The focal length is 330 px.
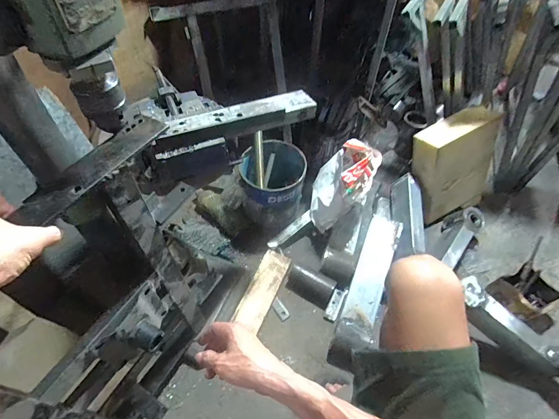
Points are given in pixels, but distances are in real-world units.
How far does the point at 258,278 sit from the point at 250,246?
0.474 ft

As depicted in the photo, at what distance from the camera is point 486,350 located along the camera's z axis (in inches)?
32.46

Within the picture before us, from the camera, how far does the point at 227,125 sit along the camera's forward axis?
23.25 inches

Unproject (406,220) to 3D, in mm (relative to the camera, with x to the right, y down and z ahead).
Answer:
(347, 32, 933)

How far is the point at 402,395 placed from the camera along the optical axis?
44.9 cm

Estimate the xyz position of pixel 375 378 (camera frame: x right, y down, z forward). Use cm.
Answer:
(13.6, 24.1, 47.8)

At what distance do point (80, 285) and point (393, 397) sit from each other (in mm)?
867

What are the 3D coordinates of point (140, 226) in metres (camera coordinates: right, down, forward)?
(-0.193, 0.023, 0.441)

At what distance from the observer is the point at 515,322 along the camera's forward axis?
0.761 m

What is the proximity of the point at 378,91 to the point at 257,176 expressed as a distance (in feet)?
2.376

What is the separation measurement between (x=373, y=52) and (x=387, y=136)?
1.349 ft

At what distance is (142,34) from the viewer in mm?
982

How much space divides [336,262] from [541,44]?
791 mm

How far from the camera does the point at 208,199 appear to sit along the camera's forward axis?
39.97 inches

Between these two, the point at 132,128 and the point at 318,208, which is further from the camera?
the point at 318,208

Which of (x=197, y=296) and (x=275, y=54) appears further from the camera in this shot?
(x=275, y=54)

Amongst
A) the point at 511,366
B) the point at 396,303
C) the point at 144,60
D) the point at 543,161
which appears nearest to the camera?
the point at 396,303

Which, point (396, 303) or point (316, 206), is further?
point (316, 206)

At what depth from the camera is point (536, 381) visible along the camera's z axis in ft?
2.614

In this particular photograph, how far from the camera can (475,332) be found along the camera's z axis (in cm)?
82.6

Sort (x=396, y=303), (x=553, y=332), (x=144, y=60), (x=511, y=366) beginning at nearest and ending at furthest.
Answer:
(x=396, y=303) → (x=511, y=366) → (x=553, y=332) → (x=144, y=60)

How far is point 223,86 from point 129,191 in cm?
108.0

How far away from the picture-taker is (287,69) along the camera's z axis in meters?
1.115
